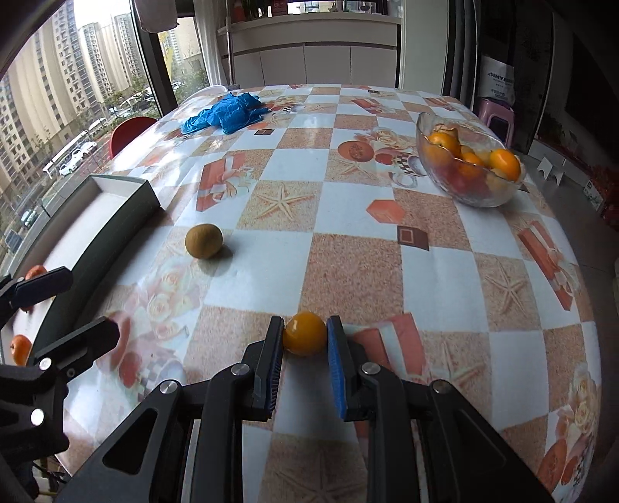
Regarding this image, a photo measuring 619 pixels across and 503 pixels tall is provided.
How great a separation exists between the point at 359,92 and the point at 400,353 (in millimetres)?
510

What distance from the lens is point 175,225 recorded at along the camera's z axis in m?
0.194

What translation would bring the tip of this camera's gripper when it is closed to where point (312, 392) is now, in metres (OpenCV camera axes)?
(0.004, 0.030, -0.018)

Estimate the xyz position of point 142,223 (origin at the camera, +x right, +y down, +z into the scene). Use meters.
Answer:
(-0.164, -0.042, 0.201)

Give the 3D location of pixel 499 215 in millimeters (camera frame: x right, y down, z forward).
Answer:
(196, -49, 174)

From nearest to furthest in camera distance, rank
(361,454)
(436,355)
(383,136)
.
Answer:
(361,454) < (436,355) < (383,136)

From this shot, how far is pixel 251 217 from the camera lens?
19.0 centimetres

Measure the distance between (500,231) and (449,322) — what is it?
118mm

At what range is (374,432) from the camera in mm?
52

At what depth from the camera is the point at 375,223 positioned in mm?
175

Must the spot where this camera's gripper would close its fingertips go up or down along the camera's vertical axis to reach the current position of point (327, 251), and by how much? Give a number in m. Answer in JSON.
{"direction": "up", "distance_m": 0.046}

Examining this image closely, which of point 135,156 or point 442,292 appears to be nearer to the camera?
point 442,292

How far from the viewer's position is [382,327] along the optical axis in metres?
0.129

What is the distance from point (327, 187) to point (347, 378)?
168 mm

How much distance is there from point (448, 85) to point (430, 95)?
980mm

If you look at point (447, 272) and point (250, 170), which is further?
point (250, 170)

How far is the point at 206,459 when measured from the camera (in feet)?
0.130

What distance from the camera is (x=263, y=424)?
4.01 inches

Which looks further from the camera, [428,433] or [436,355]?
[436,355]

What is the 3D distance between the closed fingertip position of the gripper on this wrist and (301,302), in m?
0.019

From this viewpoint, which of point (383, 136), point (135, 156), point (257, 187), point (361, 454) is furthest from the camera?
point (135, 156)

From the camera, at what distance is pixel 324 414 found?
10.4 cm

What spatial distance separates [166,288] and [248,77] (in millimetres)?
1651

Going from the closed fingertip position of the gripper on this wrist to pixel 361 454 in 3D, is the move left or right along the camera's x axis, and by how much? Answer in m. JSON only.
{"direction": "right", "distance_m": 0.028}

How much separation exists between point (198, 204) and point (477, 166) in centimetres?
24.7

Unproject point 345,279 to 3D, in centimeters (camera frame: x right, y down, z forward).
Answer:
(2.7, 0.9, 14.9)

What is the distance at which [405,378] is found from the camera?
11.0 cm
